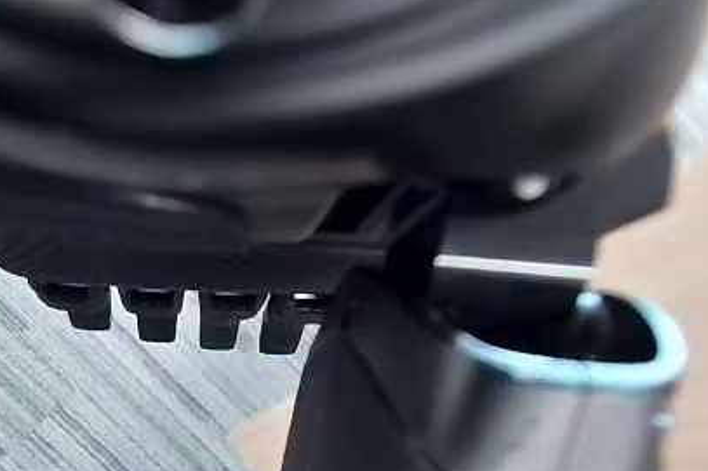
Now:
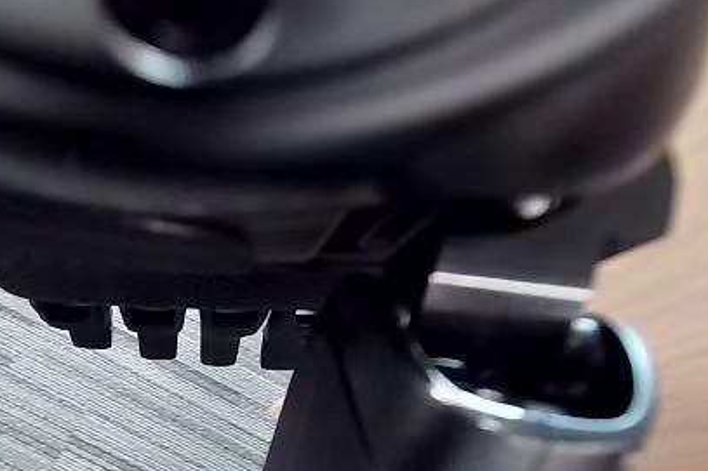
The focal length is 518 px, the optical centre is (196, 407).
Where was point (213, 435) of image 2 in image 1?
[175, 440]
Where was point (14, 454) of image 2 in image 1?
[6, 406]
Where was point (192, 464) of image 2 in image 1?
[151, 460]
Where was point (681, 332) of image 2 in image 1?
hidden
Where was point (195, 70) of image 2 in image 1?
moved
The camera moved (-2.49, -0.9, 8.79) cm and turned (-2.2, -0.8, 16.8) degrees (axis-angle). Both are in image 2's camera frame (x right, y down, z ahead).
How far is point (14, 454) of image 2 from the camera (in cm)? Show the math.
Same point in image 1: (6, 406)
Lens distortion: small
Corrected for the turn = (6, 406) rotated by (2.2, 0.8, -16.8) degrees = (19, 440)
Parallax in y = 440 - 454 = -14 px
Pixels from centre = 440 - 407 = 33 px
Depth = (focal length × move down - pixels from centre × move ahead) / parallax = (518 × (-0.9) - 33 × 8.79) / (-14) = (-466.2 - 290.07) / (-14) = -756.27 / (-14) = 54.0 cm
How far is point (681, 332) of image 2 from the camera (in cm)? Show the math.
Same point in image 1: hidden, so can't triangulate
Estimated depth ≈ 22.3 cm
